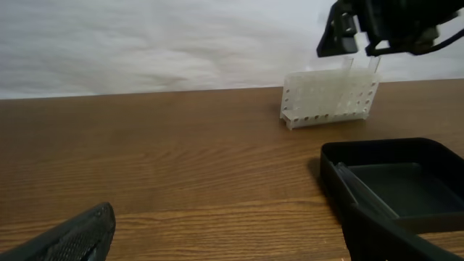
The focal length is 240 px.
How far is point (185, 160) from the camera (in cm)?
38.2
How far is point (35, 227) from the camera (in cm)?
27.9
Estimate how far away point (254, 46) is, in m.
0.579
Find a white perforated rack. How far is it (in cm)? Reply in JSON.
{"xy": [328, 96], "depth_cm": 44.1}
